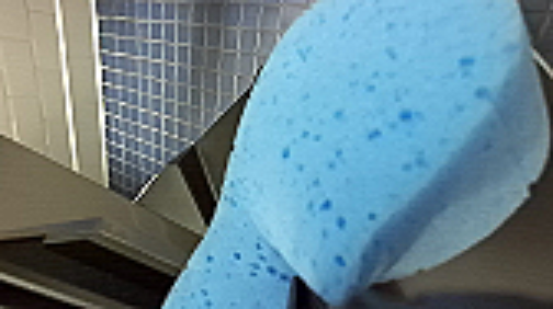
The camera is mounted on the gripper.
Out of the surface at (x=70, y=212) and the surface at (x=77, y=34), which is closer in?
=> The surface at (x=70, y=212).
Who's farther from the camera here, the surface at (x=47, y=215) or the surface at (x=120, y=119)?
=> The surface at (x=120, y=119).
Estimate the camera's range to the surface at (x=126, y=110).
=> Around 952 mm.
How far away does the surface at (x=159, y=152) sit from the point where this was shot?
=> Around 914 mm.
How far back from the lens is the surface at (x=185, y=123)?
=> Around 818 mm.
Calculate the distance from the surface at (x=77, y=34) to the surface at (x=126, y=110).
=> Around 275 mm.
